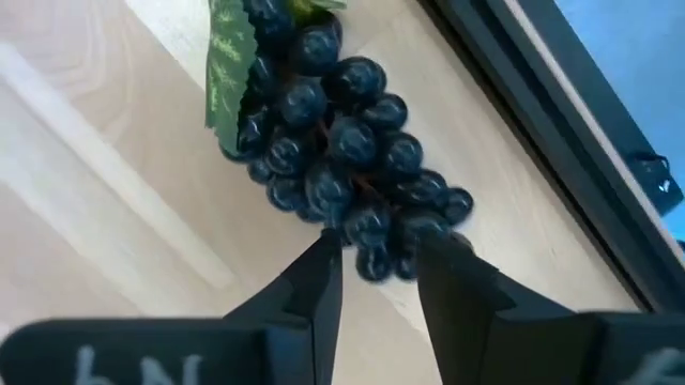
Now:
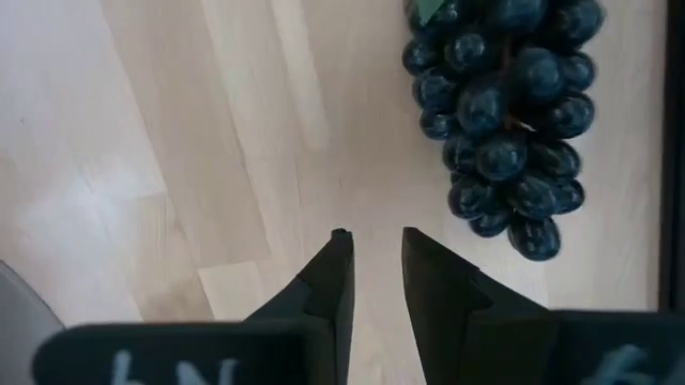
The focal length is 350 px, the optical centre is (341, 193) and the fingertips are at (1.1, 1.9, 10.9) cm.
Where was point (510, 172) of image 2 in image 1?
[382, 232]
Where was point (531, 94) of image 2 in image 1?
[356, 162]
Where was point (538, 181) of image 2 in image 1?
[418, 219]
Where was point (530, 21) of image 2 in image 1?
[316, 107]
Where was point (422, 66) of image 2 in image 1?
[267, 176]
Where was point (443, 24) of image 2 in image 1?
[254, 143]
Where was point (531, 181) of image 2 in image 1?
[411, 222]
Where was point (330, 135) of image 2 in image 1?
[228, 265]
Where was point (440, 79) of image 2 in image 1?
[287, 182]
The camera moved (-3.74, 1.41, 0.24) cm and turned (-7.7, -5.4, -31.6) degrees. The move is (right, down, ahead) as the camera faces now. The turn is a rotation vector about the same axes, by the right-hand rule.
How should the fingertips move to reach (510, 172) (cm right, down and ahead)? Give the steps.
Same point in image 1: (382, 232)
Lens distortion: small
Without the rotation = (382, 232) rotated by (7.7, 5.4, 31.6) degrees = (400, 212)
Disparity in x = 400 − 510 = -110 px
Pixels from centre = 400 − 341 = 59 px
Depth = (focal length × move right − pixels from centre × move ahead) ÷ disparity = (350 × (-3.74) − 59 × 0.24) ÷ (-110) = (-1309 − 14.16) ÷ (-110) = -1323.16 ÷ (-110) = 12.0 cm
Right of the camera = (x − centre x) × depth ÷ focal length = (510 − 341) × 12.0 ÷ 350 = 5.8 cm
Down from the camera = (y − centre y) × depth ÷ focal length = (172 − 193) × 12.0 ÷ 350 = -0.7 cm
Offset = (right, down, depth) − fingertips = (5.8, -0.7, 12.0) − (1.1, 1.9, 10.9) = (4.7, -2.6, 1.1) cm
If I closed now, would that point be between the fingertips? no
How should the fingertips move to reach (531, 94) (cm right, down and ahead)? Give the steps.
Same point in image 1: (356, 162)
Lens distortion: small
Without the rotation = (356, 162) rotated by (7.7, 5.4, 31.6) degrees = (416, 138)
Disparity in x = 416 − 531 = -115 px
Pixels from centre = 416 − 341 = 75 px
Depth = (focal length × move right − pixels from centre × move ahead) ÷ disparity = (350 × (-3.74) − 75 × 0.24) ÷ (-115) = (-1309 − 18) ÷ (-115) = -1327 ÷ (-115) = 11.5 cm
Right of the camera = (x − centre x) × depth ÷ focal length = (531 − 341) × 11.5 ÷ 350 = 6.2 cm
Down from the camera = (y − centre y) × depth ÷ focal length = (94 − 193) × 11.5 ÷ 350 = -3.3 cm
Offset = (right, down, depth) − fingertips = (6.2, -3.3, 11.5) − (1.1, 1.9, 10.9) = (5.1, -5.2, 0.6) cm
If I closed now, would that point be between the fingertips? no
